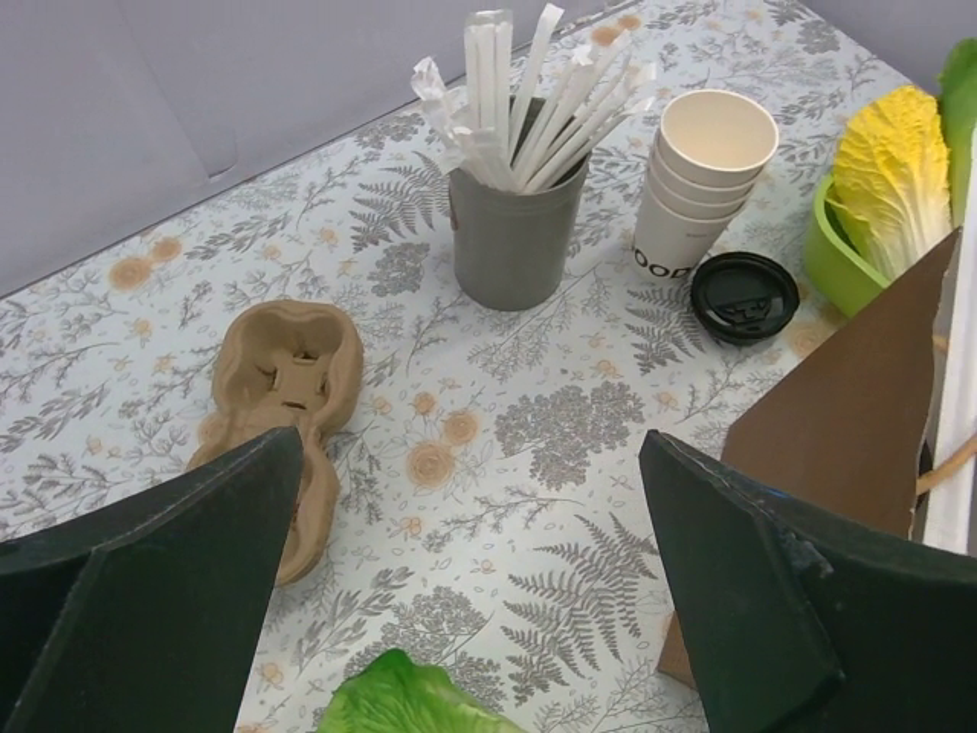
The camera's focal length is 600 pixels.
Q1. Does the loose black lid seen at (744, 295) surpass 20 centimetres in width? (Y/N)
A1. N

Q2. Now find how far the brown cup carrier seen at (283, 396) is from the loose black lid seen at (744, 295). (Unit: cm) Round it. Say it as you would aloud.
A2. forty-two centimetres

